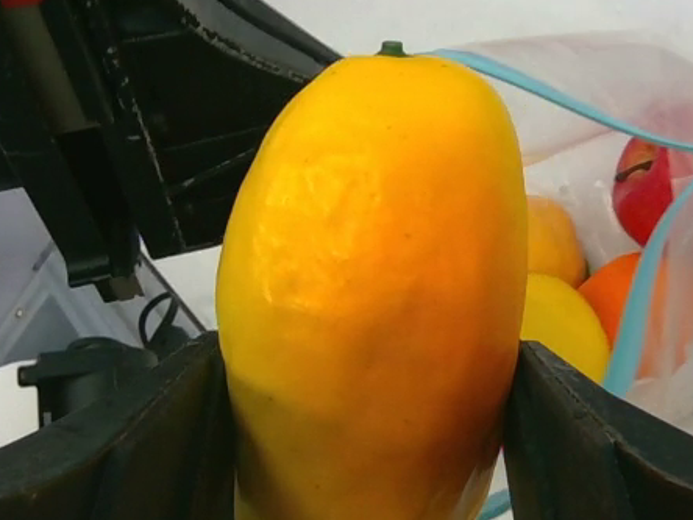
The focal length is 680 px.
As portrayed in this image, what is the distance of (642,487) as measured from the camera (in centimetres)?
7.2

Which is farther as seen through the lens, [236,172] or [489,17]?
[489,17]

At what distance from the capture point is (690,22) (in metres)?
0.399

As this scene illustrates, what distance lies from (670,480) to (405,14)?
19.75 inches

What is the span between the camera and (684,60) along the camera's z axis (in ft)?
1.279

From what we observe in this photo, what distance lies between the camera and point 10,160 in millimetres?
147

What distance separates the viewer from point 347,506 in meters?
0.118

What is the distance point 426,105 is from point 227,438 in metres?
0.075

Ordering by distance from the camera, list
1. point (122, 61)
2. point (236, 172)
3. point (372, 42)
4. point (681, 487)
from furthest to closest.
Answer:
point (372, 42) > point (236, 172) > point (122, 61) > point (681, 487)

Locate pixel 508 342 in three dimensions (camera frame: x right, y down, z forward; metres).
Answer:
(0.029, 0.015, 0.119)

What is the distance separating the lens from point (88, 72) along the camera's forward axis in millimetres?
141

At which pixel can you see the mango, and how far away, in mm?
(375, 330), 107 mm

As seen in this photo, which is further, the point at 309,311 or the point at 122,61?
the point at 122,61

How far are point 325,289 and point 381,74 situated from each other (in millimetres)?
39

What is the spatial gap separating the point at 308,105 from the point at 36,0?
0.056 metres

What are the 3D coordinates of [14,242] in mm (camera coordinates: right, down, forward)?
(-316, -16, 662)

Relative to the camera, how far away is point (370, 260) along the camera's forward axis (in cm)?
10.5

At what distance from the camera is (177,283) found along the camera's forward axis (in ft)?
1.876
